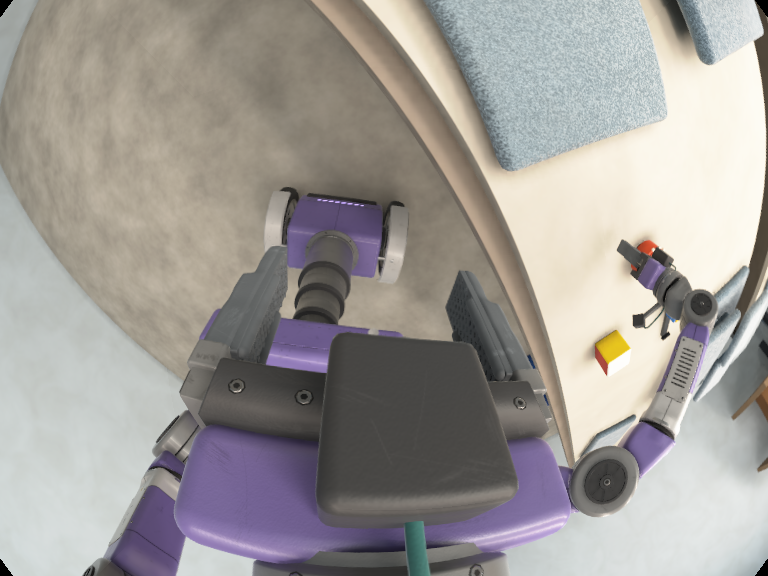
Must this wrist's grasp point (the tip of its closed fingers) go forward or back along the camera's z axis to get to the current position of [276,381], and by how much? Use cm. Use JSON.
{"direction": "back", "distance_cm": 9.2}

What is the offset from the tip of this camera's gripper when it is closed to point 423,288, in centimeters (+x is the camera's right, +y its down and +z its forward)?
(22.8, 0.8, 141.9)

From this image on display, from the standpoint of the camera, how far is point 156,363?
1.920 meters

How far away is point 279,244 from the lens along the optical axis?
3.267ft

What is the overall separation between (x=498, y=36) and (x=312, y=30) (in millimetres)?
1024

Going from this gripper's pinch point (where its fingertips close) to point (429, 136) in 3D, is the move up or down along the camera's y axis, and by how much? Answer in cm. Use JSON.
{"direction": "up", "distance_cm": 24.7}

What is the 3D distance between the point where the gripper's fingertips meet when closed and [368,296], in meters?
1.441

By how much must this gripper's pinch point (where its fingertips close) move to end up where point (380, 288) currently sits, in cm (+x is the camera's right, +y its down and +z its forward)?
(-1.3, 0.8, 140.9)

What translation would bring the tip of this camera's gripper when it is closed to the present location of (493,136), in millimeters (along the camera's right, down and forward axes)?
(161, -209, 182)

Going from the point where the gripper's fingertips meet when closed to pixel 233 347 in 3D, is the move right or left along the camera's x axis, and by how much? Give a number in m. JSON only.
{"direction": "left", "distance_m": 0.043}

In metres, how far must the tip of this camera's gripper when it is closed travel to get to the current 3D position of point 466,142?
0.331

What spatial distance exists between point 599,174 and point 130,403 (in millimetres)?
2942

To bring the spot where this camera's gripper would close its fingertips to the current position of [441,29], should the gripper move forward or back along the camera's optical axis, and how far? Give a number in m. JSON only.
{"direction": "forward", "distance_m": 0.099}

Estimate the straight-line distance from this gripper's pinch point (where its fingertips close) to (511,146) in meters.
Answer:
0.322

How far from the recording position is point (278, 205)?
0.969 meters

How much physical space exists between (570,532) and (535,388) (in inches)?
166.26

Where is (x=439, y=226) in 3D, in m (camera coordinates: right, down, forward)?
(0.275, -0.305, 1.362)

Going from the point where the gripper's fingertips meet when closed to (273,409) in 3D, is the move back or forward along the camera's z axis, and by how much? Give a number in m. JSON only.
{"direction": "back", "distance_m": 0.099}

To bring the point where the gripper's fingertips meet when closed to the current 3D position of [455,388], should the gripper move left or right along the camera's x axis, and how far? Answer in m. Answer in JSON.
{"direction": "right", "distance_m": 0.020}

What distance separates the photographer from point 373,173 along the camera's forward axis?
1200 millimetres
